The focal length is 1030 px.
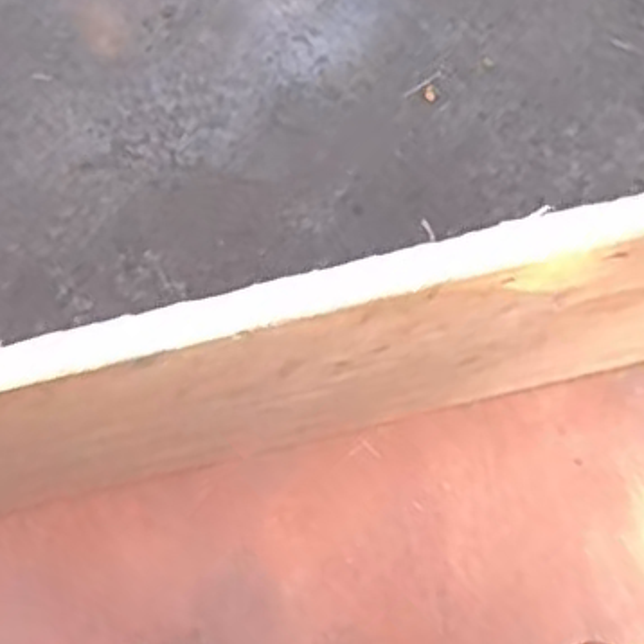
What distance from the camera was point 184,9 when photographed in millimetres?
803

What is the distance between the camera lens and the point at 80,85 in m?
0.776

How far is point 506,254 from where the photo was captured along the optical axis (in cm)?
40.5

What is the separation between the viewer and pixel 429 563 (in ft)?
2.019

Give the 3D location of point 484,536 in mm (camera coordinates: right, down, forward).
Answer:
(92, 123, 624)

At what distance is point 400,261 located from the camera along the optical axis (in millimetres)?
396

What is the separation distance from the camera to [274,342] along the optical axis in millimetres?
407

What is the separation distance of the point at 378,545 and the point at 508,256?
0.858ft

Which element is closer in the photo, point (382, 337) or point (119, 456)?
point (382, 337)

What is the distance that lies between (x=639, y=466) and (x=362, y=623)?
0.619ft

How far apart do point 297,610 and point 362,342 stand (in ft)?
0.728

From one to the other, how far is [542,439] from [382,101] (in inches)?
11.56

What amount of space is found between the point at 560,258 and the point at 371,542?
26.0cm

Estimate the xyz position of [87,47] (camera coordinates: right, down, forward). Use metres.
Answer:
(-0.183, -0.215, 0.785)

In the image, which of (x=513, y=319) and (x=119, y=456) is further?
(x=119, y=456)

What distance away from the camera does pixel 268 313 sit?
38.8 cm

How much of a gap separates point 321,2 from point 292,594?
18.14 inches

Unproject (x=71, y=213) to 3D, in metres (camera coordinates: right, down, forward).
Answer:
(-0.185, -0.081, 0.746)

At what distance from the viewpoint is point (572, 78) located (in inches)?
32.12

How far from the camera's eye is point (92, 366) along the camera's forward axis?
0.379 metres
